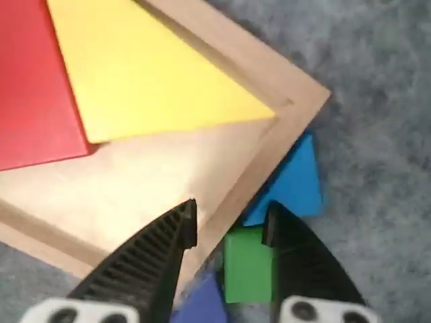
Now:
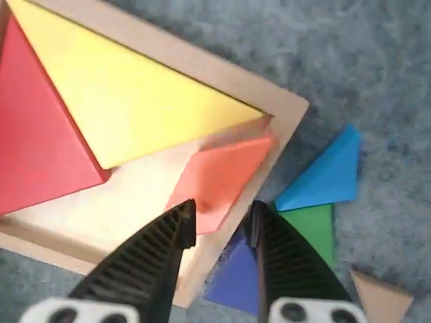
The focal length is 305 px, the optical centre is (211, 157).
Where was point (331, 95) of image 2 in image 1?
[357, 93]
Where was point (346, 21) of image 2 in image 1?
[383, 15]
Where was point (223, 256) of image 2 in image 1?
[213, 261]
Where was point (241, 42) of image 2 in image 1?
[271, 22]
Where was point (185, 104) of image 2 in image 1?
[201, 77]
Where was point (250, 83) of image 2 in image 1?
[275, 64]
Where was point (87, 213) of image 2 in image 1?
[67, 193]
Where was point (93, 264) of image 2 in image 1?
[65, 254]
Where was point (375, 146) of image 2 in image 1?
[395, 156]
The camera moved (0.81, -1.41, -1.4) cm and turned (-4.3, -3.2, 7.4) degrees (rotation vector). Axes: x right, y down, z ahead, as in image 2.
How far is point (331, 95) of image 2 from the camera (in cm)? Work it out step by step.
Same point in image 1: (357, 93)
Lens distortion: small
Without the rotation = (357, 93) rotated by (4.3, 3.2, -7.4) degrees = (370, 46)
Parallax in y = 46 - 95 = -49 px
Pixels from centre = 46 - 157 = -111 px
Depth = (focal length × move down - pixels from centre × move ahead) / parallax = (305 × (-1.41) - (-111) × (-1.4)) / (-49) = (-430.05 - 155.4) / (-49) = -585.45 / (-49) = 11.9 cm
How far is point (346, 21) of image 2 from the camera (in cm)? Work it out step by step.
Same point in image 1: (383, 15)
Lens distortion: small
Without the rotation = (383, 15) rotated by (4.3, 3.2, -7.4) degrees = (391, -43)
Parallax in y = -43 - 21 = -64 px
Pixels from centre = -43 - 157 = -200 px
Depth = (focal length × move down - pixels from centre × move ahead) / parallax = (305 × (-1.41) - (-200) × (-1.4)) / (-64) = (-430.05 - 280) / (-64) = -710.05 / (-64) = 11.1 cm
